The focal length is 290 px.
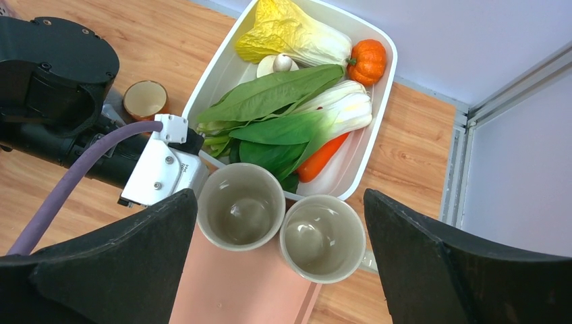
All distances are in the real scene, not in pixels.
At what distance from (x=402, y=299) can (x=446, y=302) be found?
1.17 inches

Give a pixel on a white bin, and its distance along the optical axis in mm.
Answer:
(222, 67), 475 mm

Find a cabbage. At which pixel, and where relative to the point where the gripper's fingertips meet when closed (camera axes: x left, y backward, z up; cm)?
[297, 30], offset (-3.0, -33.3, 23.4)

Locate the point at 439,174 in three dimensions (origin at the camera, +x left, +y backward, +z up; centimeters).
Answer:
(-28.6, -52.7, -2.6)

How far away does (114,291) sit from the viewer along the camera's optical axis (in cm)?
7.5

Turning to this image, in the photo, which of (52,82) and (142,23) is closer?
(52,82)

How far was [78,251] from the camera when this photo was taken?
6.9 cm

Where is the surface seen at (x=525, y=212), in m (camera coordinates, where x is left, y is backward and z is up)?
(-0.359, -0.423, -0.078)

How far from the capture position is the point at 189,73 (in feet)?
1.730

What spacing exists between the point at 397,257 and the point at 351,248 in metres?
0.239

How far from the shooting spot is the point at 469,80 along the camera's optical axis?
0.556 metres

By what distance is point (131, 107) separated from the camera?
0.432 m

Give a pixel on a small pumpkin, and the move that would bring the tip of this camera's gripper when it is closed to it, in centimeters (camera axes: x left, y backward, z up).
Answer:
(367, 61), offset (-15.2, -34.6, 18.8)

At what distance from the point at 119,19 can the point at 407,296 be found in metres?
0.652

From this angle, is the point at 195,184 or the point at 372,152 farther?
the point at 372,152

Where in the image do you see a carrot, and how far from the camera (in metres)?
(323, 157), 0.462 metres

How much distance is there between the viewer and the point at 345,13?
51.5 centimetres

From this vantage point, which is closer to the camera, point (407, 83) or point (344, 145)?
point (344, 145)

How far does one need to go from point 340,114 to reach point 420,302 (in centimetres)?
37.8

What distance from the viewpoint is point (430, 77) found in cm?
58.7

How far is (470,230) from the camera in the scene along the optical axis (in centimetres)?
51.5
